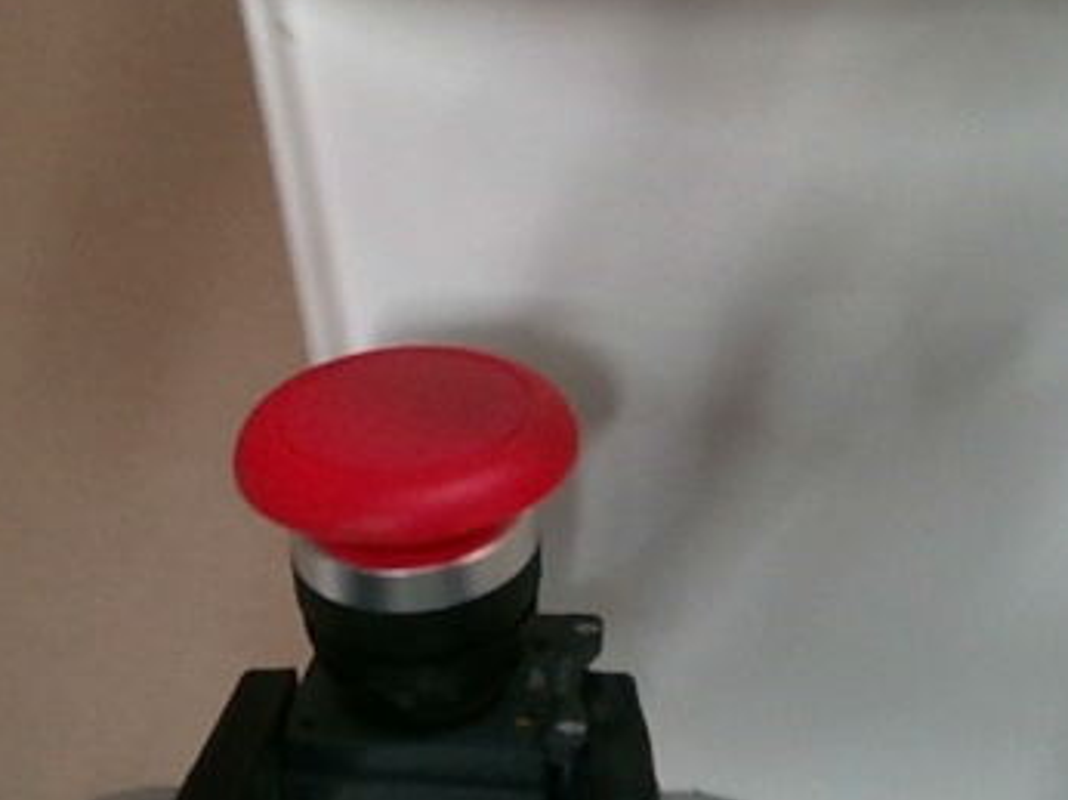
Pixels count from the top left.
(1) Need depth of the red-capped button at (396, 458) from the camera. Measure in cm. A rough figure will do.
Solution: 13 centimeters
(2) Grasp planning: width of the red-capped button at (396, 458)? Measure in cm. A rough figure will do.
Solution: 4 centimeters
